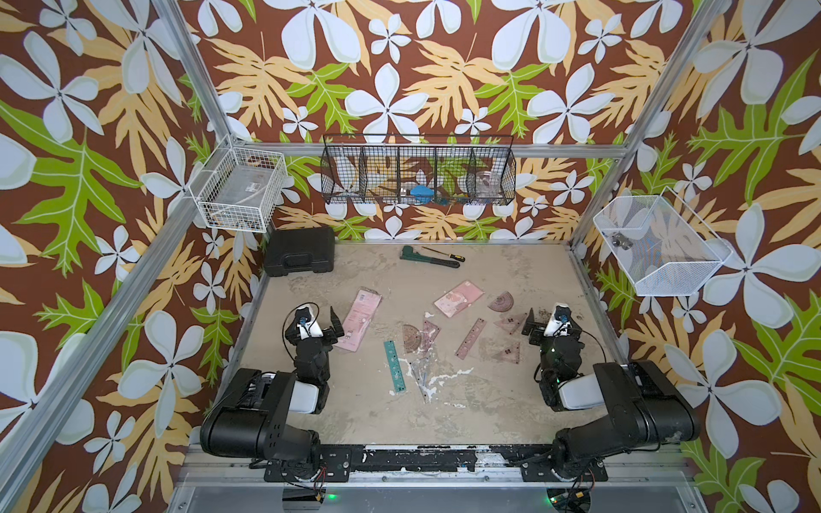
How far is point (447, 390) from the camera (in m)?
0.876
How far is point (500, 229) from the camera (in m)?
1.228
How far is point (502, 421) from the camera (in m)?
0.827
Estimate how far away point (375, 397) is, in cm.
86.2
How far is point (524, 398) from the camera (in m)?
0.861
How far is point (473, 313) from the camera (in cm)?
103.4
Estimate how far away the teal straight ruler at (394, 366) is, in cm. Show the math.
Actual size ≈ 15.9 cm
Edge pixels: (388, 339), (401, 392)
Size in the image = sqrt((401 - 388)^2 + (392 - 339)^2) = 55 px
Focal length ≈ 310 px
Distance = focal length * actual size / size in the image = 310 * 15.9 / 55 = 89.6 cm
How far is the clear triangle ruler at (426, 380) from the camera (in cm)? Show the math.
Actual size ≈ 11.6 cm
Edge pixels: (426, 359), (426, 401)
Size in the image = 401 - 359 = 42 px
Distance = focal length * actual size / size in the image = 310 * 11.6 / 42 = 85.6 cm
